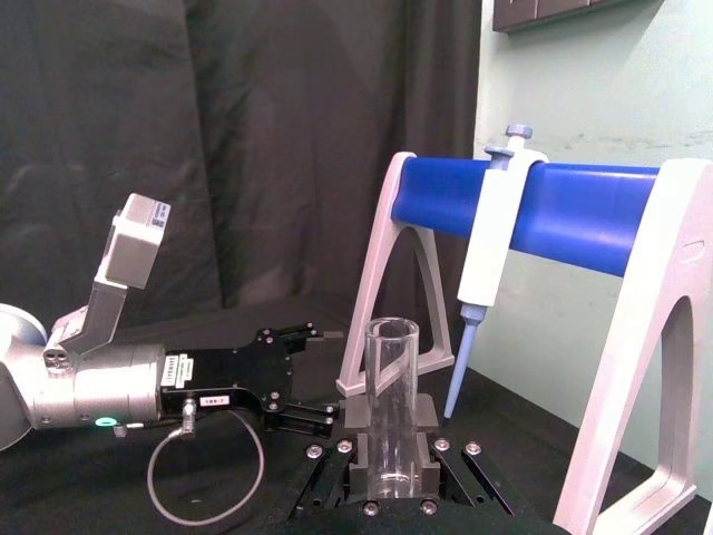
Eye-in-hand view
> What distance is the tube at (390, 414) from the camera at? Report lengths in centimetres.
13.6 centimetres or so.
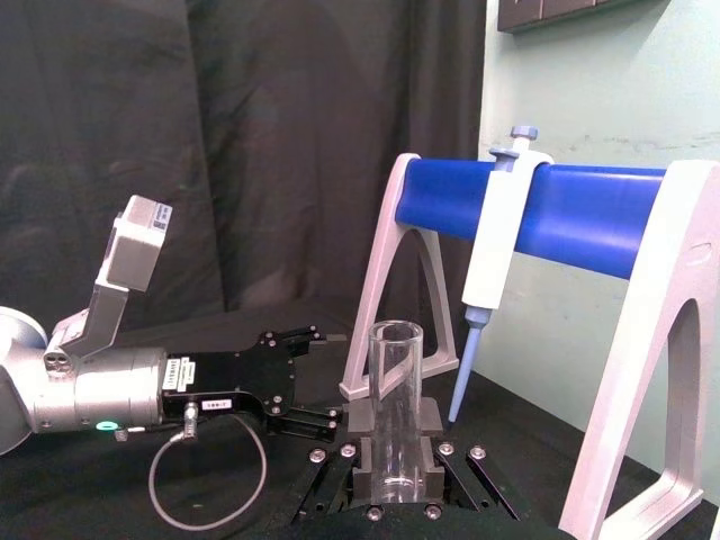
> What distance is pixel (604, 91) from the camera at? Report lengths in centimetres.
66.5 centimetres or so.
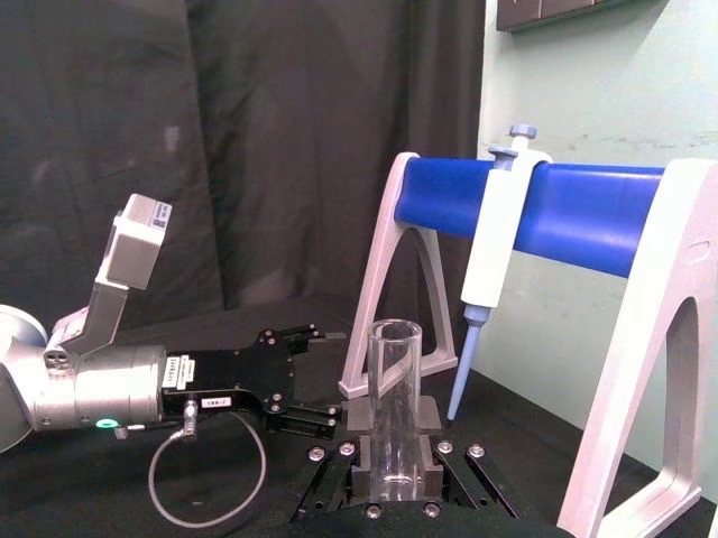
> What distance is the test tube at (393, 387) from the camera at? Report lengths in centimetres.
13.5 centimetres or so.
